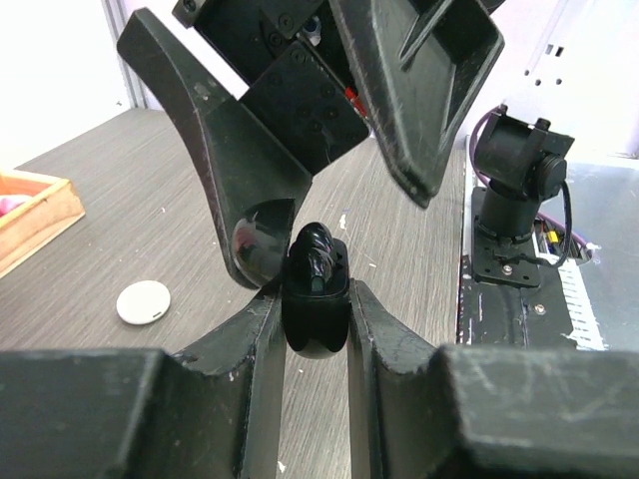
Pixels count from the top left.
Prompt: depth of point column 44, row 45
Use centimeters. Format: JSON
Response: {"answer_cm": 67}

Prompt: How much distance separates the camera from point column 218, row 151? Use centimeters. Format: JSON
Response: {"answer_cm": 15}

Prompt: What is the depth value of point column 389, row 331? Use centimeters. Format: JSON
Response: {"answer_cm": 9}

Prompt: Quick one: depth of point column 624, row 272? Use centimeters. Format: JSON
Response: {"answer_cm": 44}

Prompt: Guess how far point column 162, row 215 is from the lens. Use centimeters. Format: JSON
Response: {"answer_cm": 53}

Prompt: As seen in the photo, which lies farther from the camera: point column 206, row 214 or point column 532, row 80? Format: JSON
Response: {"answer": "point column 206, row 214"}

Prompt: Straight-line distance, point column 389, row 331 to point column 206, row 214? Use centimeters. Format: JSON
Response: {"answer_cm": 47}

